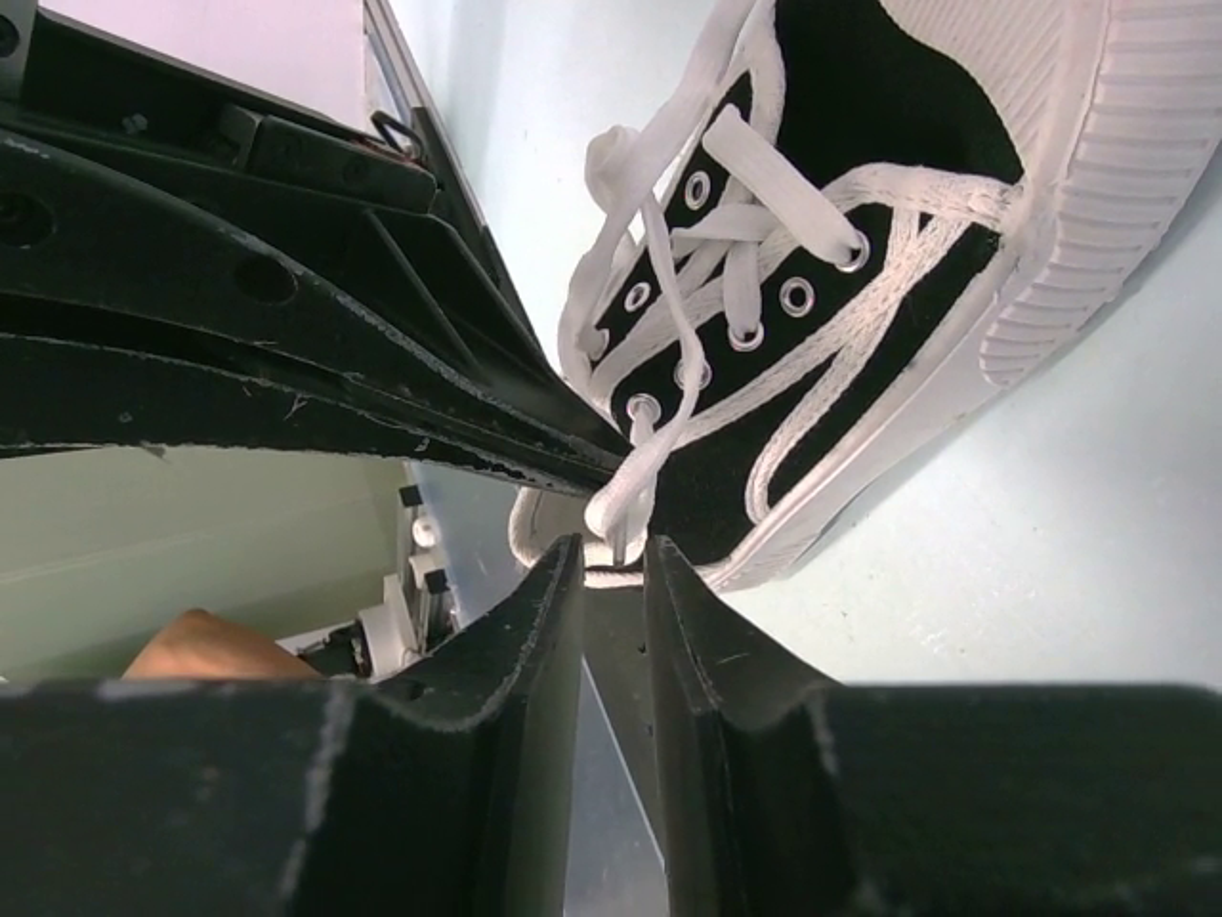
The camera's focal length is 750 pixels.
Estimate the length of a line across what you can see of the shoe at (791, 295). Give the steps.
Real span ≈ 12.0 cm
Edges: (571, 295), (1116, 295)
Span in the image = 1116 - 571 = 545 px
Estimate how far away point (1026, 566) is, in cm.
18.1
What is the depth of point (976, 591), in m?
0.20
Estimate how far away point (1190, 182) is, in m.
0.13
